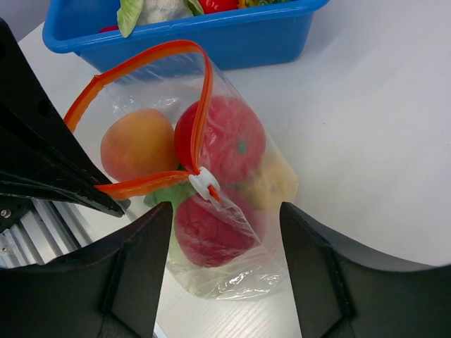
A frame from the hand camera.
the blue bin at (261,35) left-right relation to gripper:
right
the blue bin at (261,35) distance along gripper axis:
11.6 in
